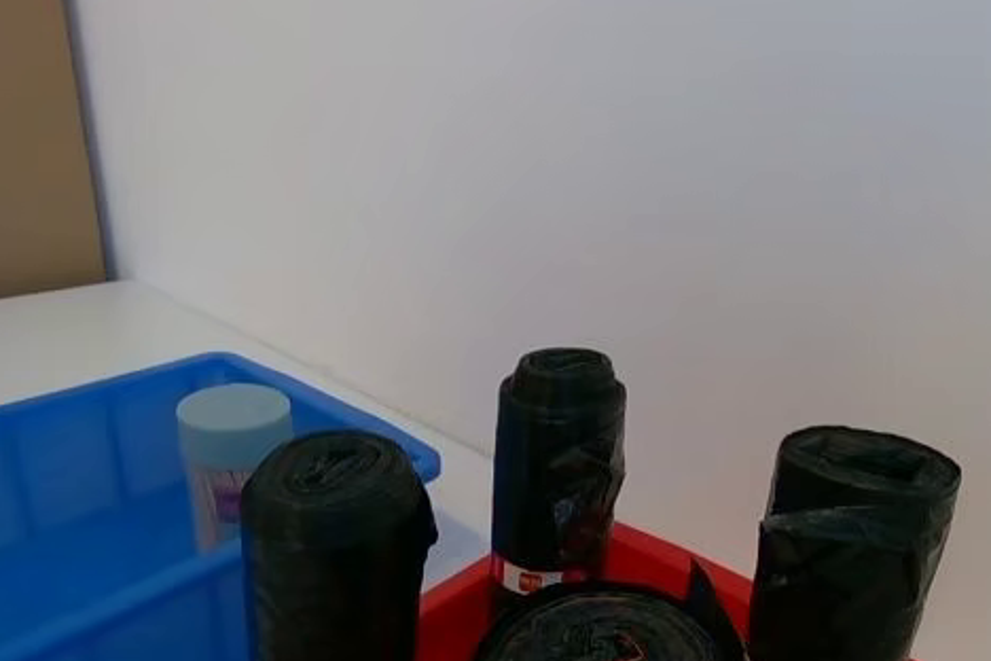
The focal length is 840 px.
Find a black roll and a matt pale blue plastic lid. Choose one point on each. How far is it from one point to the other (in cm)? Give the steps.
Black roll: pixel (337, 522), depth ≈ 17.2 cm
Matt pale blue plastic lid: pixel (233, 422), depth ≈ 36.7 cm
Gap in the image plane ≈ 10.5 cm
Depth gap = 36.7 − 17.2 = 19.5 cm
Total distance = √(gap in the image plane² + depth gap²) = √(10.5² + 19.5²) = 22.1 cm
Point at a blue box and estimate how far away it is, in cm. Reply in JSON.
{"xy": [68, 623], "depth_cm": 26.7}
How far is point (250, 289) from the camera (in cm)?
65.0
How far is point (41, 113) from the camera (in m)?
0.679
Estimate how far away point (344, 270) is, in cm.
57.1
